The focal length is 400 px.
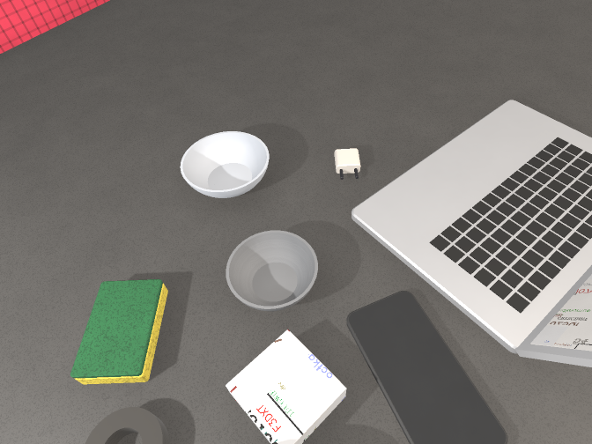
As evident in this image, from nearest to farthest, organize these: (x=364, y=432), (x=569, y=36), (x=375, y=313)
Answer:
(x=364, y=432) → (x=375, y=313) → (x=569, y=36)

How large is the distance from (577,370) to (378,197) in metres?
0.258

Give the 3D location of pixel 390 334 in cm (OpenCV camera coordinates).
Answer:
(9.0, 10.7, 38.0)

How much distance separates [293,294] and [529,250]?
256mm

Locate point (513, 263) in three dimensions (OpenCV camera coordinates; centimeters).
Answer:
(22.8, 4.4, 41.5)

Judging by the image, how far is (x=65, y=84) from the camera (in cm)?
70.4

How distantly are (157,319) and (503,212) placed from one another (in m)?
0.394

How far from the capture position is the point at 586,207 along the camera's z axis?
0.453 metres

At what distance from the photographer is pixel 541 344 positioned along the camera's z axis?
1.124 feet

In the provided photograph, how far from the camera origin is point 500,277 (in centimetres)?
40.4

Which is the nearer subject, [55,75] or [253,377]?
[253,377]

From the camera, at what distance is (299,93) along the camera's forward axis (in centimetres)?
64.8

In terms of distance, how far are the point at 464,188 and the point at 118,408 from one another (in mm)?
435

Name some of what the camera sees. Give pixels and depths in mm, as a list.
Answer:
- sponge (122, 333): 382 mm
- bowl (271, 270): 438 mm
- plug (347, 162): 518 mm

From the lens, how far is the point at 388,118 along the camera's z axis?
59.6cm

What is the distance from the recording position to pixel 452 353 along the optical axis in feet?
1.198

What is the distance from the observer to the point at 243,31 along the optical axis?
31.04 inches
